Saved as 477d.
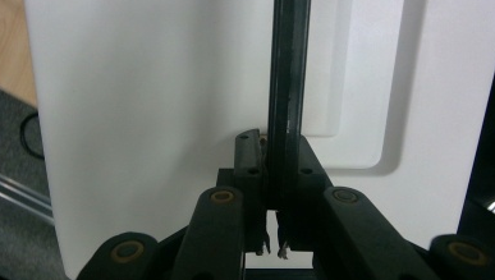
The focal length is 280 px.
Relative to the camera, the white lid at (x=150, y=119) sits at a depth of 163 mm.
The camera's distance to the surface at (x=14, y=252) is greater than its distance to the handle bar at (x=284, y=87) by 926 mm.
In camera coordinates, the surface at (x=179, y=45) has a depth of 152 mm.
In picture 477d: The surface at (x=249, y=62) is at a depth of 157 mm.
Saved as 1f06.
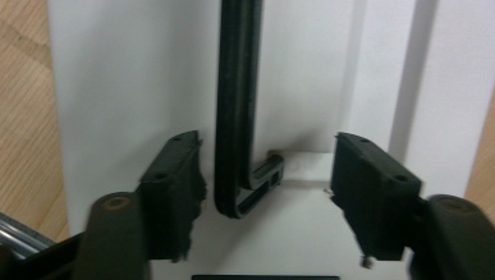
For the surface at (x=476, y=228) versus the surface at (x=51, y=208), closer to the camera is the surface at (x=476, y=228).
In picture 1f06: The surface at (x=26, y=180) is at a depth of 134 mm.
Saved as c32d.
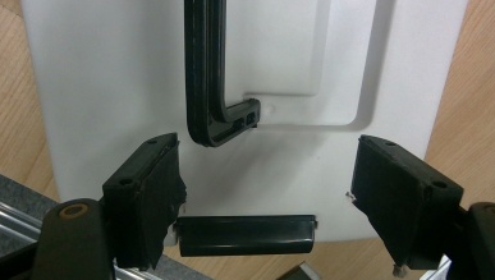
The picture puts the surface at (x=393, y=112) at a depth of 136 mm.
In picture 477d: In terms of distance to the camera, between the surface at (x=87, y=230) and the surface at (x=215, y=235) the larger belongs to the surface at (x=87, y=230).
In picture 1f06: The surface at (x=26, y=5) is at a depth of 118 mm.
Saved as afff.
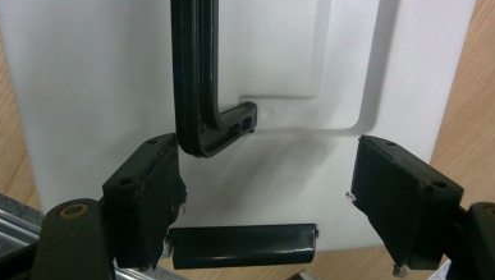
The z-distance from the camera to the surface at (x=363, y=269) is 180 mm.
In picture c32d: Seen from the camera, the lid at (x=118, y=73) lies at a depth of 117 mm.
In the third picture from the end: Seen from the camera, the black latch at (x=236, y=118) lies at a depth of 72 mm.
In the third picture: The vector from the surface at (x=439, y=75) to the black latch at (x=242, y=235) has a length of 123 mm.
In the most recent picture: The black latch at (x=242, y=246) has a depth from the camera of 134 mm.
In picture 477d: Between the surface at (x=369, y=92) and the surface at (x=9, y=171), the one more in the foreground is the surface at (x=369, y=92).
